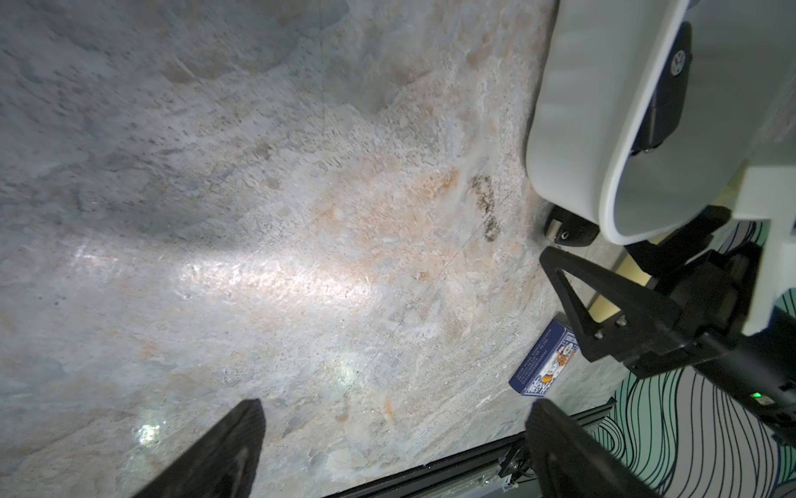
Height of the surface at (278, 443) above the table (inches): 0.0
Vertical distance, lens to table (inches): 5.3
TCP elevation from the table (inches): 3.2
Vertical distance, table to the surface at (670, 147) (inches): 1.1
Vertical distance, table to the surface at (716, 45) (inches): 1.0
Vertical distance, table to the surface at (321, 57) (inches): 0.0
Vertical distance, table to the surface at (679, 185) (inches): 1.9
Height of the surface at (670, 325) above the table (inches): 3.8
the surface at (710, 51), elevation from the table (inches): 0.9
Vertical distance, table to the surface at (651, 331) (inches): 3.6
